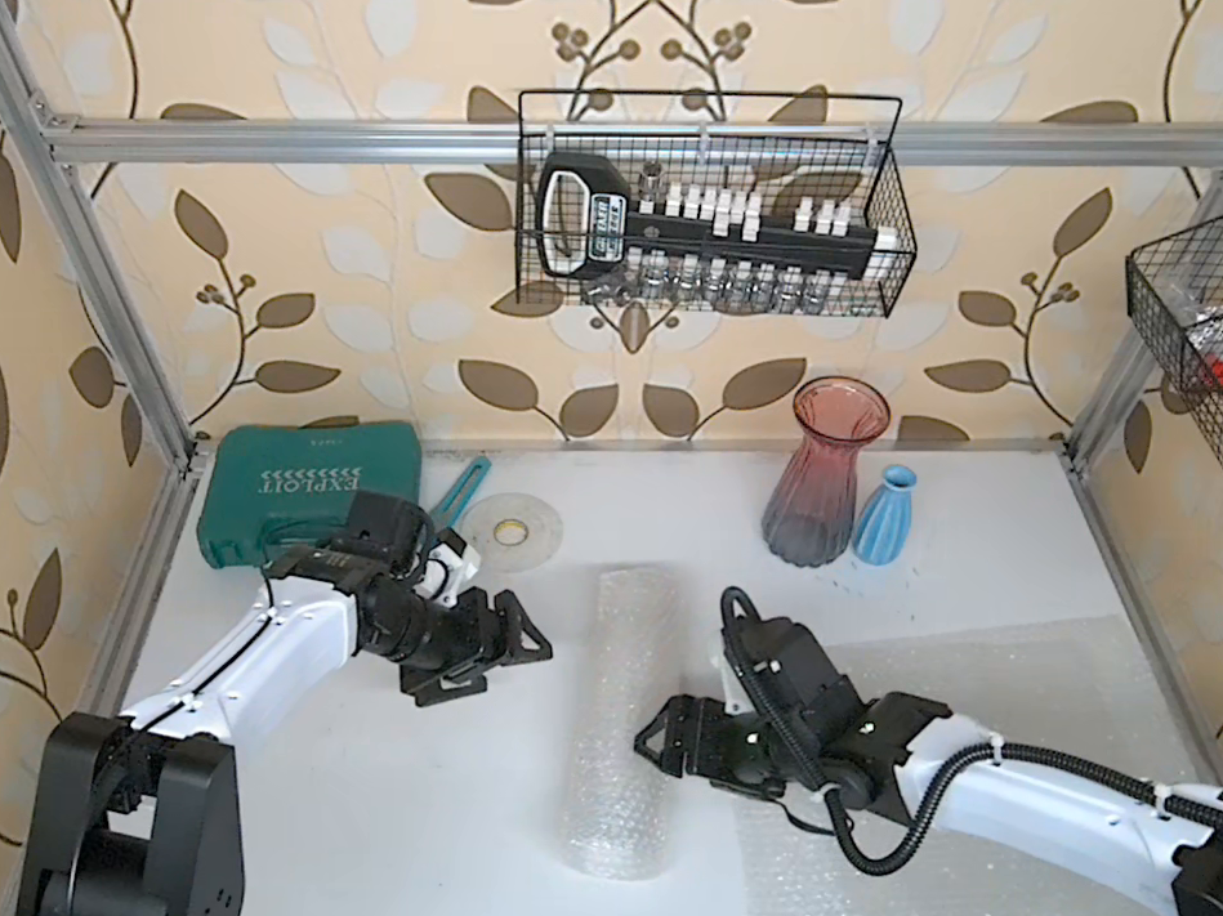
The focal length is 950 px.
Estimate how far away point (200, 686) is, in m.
0.53
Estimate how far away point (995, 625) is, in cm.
106.5
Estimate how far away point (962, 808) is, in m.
0.58
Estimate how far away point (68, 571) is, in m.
1.02
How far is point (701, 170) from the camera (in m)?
0.94
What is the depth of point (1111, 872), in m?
0.51
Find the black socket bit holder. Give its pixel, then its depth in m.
(684, 241), 0.852 m
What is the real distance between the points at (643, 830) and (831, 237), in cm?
54.6
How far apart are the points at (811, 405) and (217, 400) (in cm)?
74.3
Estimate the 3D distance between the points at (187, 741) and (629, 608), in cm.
54.8
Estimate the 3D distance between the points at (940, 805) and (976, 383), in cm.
77.0
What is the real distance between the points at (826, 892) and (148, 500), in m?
0.94
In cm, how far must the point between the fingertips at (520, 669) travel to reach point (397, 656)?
14.7
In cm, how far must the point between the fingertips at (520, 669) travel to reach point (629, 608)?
14.8
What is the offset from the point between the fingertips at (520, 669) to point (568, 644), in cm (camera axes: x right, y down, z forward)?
4.5, -0.6, 15.2
